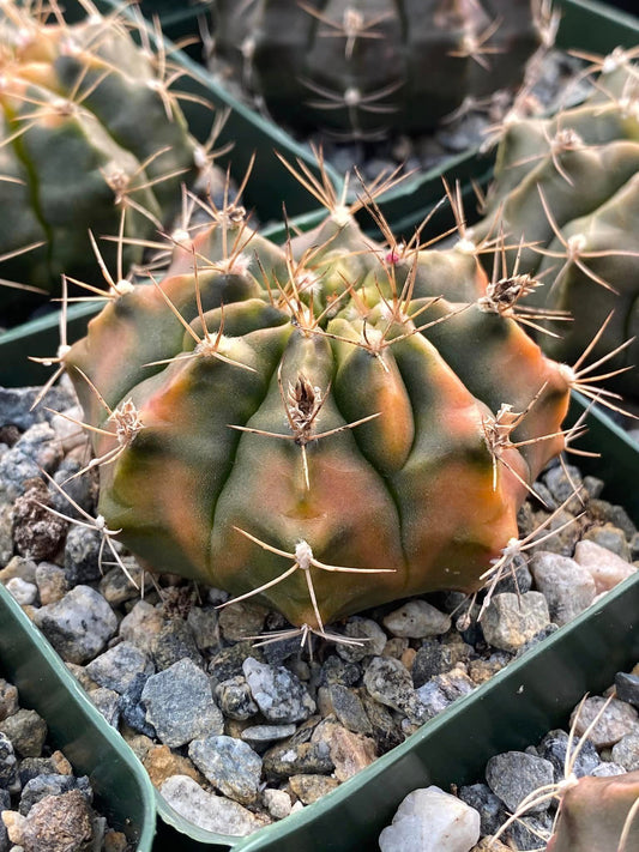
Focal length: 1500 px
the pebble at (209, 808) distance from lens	189 millimetres
